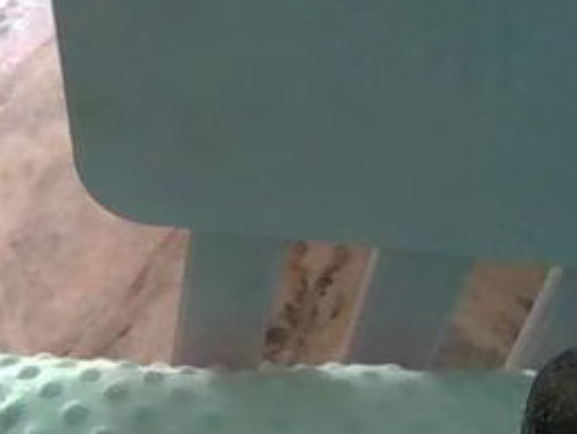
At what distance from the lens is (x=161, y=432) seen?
35.6 centimetres

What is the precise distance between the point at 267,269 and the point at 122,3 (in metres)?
0.158

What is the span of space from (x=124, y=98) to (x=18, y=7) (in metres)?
0.947

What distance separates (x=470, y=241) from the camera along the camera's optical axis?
0.442m

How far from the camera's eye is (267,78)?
37.7cm

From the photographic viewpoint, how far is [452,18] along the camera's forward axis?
0.366 metres

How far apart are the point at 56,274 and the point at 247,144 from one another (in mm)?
625

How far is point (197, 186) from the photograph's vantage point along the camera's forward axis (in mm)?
410

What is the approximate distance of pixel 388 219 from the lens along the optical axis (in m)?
0.430

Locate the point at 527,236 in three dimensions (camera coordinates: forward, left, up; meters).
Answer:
(0.443, -0.113, -0.011)

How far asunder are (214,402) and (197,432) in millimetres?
21

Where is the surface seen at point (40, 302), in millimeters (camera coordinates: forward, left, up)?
(938, 269, -92)

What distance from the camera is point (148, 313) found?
37.55 inches

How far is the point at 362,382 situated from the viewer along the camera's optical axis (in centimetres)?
40.4

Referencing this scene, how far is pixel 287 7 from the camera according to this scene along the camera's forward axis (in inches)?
14.08

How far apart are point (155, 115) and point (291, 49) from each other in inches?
2.54

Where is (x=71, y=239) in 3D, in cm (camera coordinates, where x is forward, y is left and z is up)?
(100.2, 24.9, -2.5)
